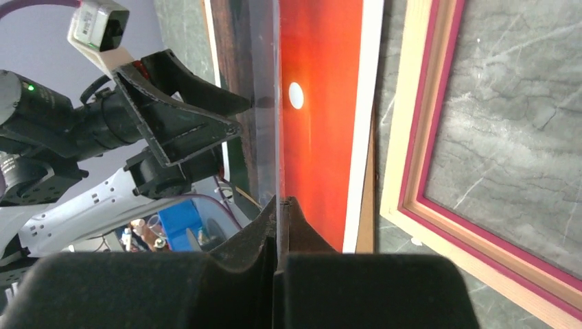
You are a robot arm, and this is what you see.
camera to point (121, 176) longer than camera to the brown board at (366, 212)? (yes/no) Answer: yes
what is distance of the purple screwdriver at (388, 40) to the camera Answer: purple screwdriver not visible
